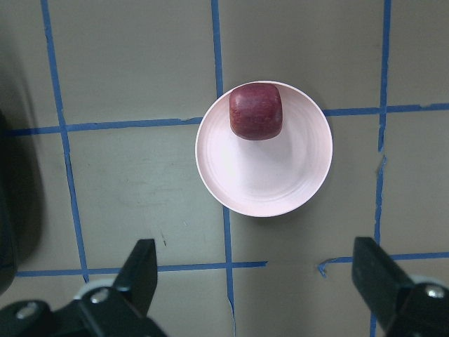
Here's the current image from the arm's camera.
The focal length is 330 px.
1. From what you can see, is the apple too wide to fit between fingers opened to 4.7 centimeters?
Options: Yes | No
Yes
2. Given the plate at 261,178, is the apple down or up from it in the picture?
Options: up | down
up
